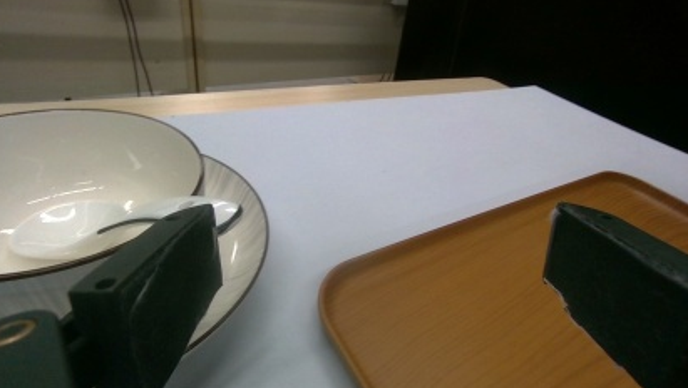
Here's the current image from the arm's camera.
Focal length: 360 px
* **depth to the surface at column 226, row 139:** 33 cm
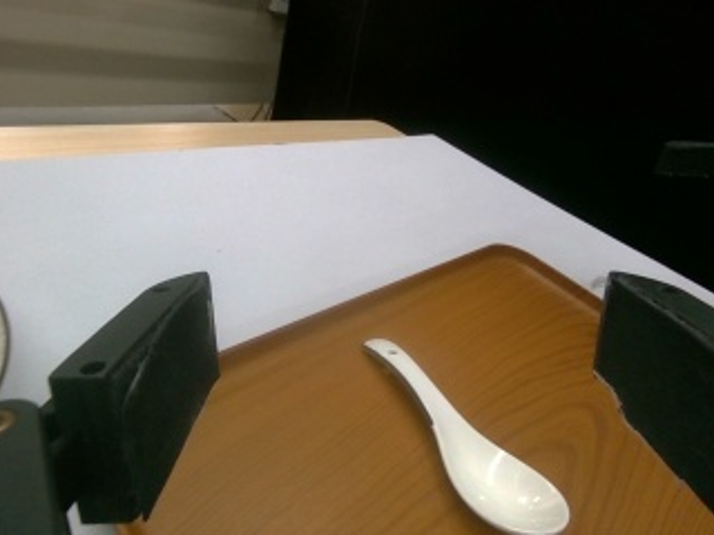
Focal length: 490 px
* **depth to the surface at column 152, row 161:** 40 cm
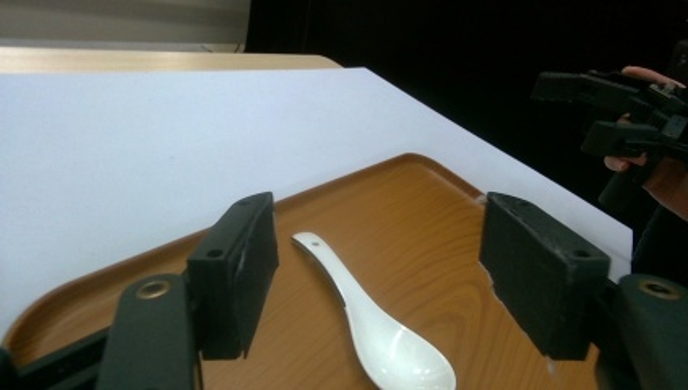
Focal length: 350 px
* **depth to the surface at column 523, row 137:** 105 cm
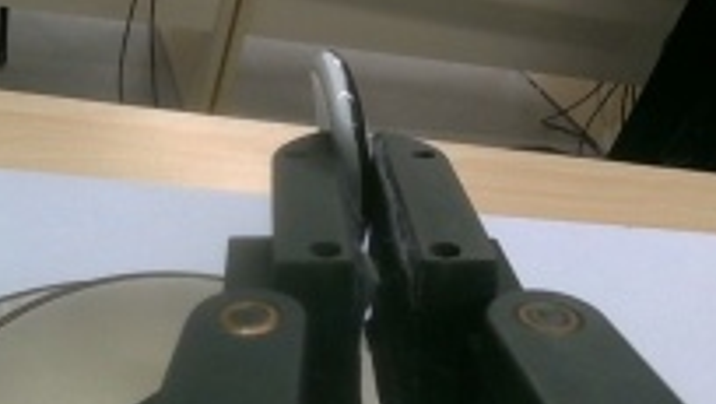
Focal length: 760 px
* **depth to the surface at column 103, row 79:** 148 cm
